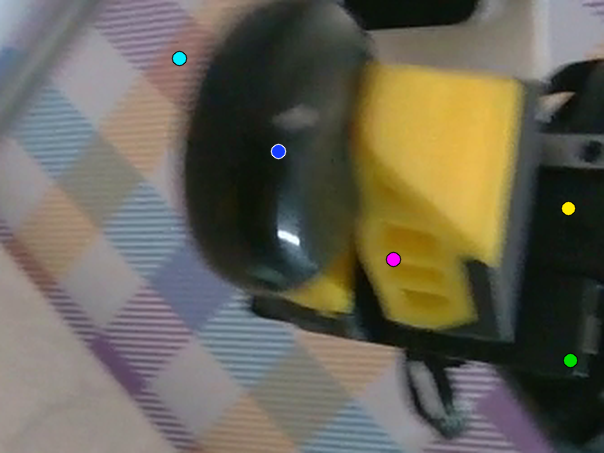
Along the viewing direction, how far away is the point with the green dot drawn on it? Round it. 17cm.
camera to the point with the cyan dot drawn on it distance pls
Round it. 83cm.
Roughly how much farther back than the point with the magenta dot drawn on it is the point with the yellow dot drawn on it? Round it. 4cm.
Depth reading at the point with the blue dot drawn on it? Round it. 10cm.
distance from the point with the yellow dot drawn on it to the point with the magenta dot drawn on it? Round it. 6cm.
